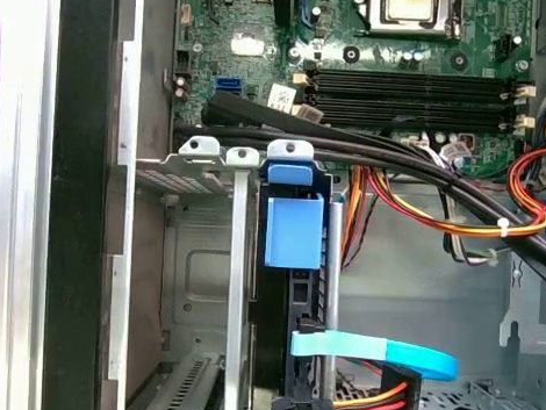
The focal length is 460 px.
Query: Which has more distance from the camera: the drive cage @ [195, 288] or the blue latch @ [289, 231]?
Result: the drive cage
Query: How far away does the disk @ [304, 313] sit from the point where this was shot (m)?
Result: 0.175m
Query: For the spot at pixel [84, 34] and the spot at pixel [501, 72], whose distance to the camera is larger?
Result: the spot at pixel [501, 72]
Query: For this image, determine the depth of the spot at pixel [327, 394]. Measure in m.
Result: 0.179m
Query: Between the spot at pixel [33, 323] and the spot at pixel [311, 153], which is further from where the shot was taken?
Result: the spot at pixel [33, 323]
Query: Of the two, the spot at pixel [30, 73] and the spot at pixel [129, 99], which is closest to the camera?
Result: the spot at pixel [129, 99]
